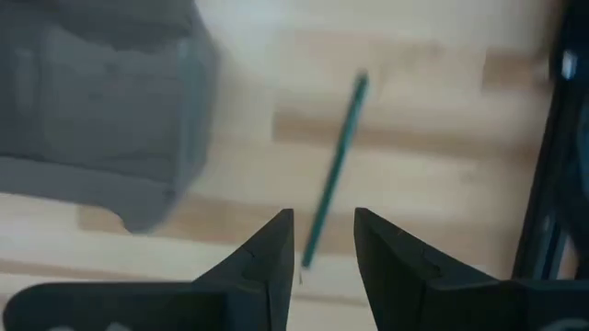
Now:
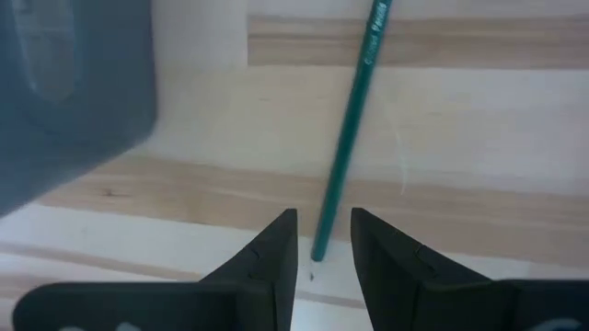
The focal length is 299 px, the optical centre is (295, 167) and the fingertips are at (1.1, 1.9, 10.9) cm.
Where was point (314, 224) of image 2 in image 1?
[303, 242]
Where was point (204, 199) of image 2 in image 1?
[231, 227]
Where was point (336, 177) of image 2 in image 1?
[321, 212]
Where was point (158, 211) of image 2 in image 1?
[196, 236]
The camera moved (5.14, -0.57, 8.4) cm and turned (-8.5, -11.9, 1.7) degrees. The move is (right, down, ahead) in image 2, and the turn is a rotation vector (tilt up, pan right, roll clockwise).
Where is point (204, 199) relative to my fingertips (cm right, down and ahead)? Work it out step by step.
Same point in image 1: (231, 227)
Lens distortion: small
Corrected for the turn = (231, 227) rotated by (8.5, 11.9, -1.7) degrees = (296, 182)
Shift in x = 296 - 204 = 92 px
Pixels from centre = 296 - 295 = 1 px
Depth = (focal length * move right - pixels from centre * move ahead) / shift = (299 * 5.14 - 1 * 8.4) / 92 = (1536.86 - 8.4) / 92 = 1528.46 / 92 = 16.6 cm
Right of the camera = (x - centre x) * depth / focal length = (204 - 295) * 16.6 / 299 = -5.1 cm
Down from the camera = (y - centre y) * depth / focal length = (199 - 167) * 16.6 / 299 = 1.8 cm
From the fingertips = (right, down, depth) - fingertips = (-5.1, 1.8, 16.6) - (1.1, 1.9, 10.9) = (-6.2, -0.1, 5.7) cm
Between the fingers? no
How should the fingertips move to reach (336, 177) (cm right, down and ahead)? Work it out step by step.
Same point in image 1: (321, 212)
Lens distortion: small
Corrected for the turn = (321, 212) rotated by (8.5, 11.9, -1.7) degrees = (386, 166)
Shift in x = 386 - 336 = 50 px
Pixels from centre = 386 - 295 = 91 px
Depth = (focal length * move right - pixels from centre * move ahead) / shift = (299 * 5.14 - 91 * 8.4) / 50 = (1536.86 - 764.4) / 50 = 772.46 / 50 = 15.4 cm
Right of the camera = (x - centre x) * depth / focal length = (336 - 295) * 15.4 / 299 = 2.1 cm
Down from the camera = (y - centre y) * depth / focal length = (177 - 167) * 15.4 / 299 = 0.5 cm
From the fingertips = (right, down, depth) - fingertips = (2.1, 0.5, 15.4) - (1.1, 1.9, 10.9) = (1.0, -1.4, 4.5) cm
Between the fingers? no
